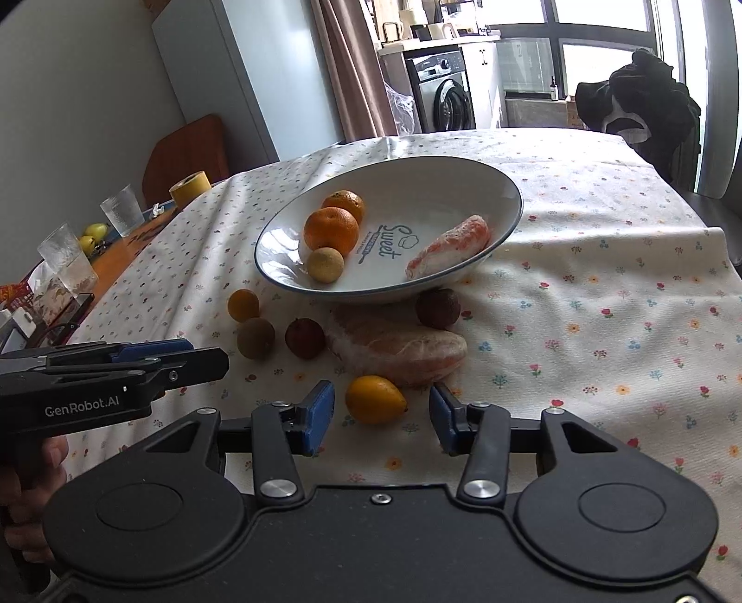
Query: The small orange fruit at (330, 227) narrower than 1.2 inches? Write 1 for yes and 0 for no.
Result: 0
Query: In the photo, compared with the plate at (416, 197), is the small brownish fruit at (436, 308) down or up?
Result: Down.
Query: Imagine sliding the plate at (416, 197) to where the peeled pomelo segment at (411, 355) is: how far left/right, up/down and forward/back does it go, by the camera's axes?
Result: 0.7 inches left, then 4.9 inches down, then 5.5 inches back.
Query: If the robot picked up the peeled pomelo segment and set it down at the small orange fruit at (330, 227), would the object move farther from the camera or closer to the camera?
Result: Farther.
